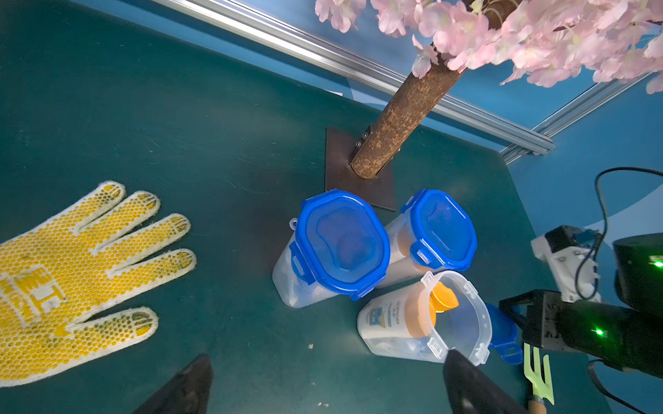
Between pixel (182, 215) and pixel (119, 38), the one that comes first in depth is pixel (182, 215).
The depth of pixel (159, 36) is 366 mm.
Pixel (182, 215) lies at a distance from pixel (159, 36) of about 292 mm.
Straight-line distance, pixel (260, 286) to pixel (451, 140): 578 mm.
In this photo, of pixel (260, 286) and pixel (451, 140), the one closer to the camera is pixel (260, 286).
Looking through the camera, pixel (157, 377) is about 223 mm away.
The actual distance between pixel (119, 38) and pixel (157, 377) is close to 432 mm.
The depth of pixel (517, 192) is 633 mm.
